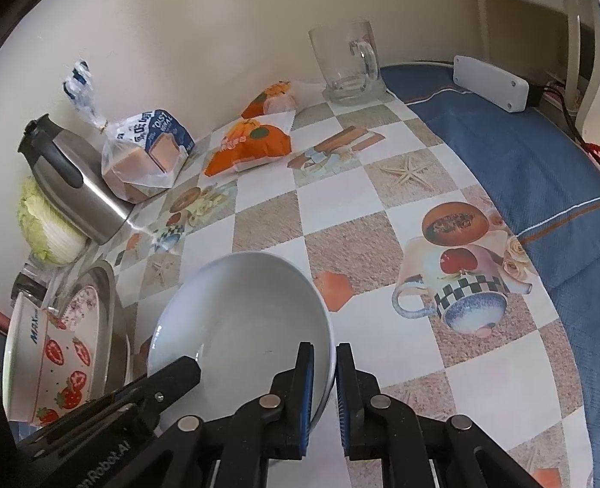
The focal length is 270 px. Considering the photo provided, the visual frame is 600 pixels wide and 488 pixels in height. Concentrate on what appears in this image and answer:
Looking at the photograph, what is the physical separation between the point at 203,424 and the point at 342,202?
0.625ft

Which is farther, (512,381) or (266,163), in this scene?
(266,163)

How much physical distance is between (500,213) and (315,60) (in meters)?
0.39

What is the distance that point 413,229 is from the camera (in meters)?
0.18

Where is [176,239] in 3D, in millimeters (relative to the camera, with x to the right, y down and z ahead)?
(-142, -9, 283)

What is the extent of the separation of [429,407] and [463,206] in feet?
0.47

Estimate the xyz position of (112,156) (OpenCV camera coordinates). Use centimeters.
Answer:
(-28.5, -14.3, 31.2)

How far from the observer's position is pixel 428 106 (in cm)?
26.5

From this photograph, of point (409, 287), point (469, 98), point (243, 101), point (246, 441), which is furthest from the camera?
point (243, 101)

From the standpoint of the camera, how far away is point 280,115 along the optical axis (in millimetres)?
304

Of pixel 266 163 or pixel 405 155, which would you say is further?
pixel 266 163

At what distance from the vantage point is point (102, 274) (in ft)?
0.69

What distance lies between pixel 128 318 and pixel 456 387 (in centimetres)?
31.1

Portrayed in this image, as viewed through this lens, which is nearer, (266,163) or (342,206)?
(342,206)

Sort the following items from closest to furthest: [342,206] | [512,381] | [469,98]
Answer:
1. [512,381]
2. [342,206]
3. [469,98]

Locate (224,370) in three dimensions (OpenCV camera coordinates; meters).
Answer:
(-0.049, 0.077, 0.147)

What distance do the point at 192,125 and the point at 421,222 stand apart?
438 mm

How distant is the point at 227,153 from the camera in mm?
284

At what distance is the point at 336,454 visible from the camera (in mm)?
112

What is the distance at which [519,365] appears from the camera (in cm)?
9.9

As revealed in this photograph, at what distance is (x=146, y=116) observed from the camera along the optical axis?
1.109 ft

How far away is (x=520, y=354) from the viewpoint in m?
0.10
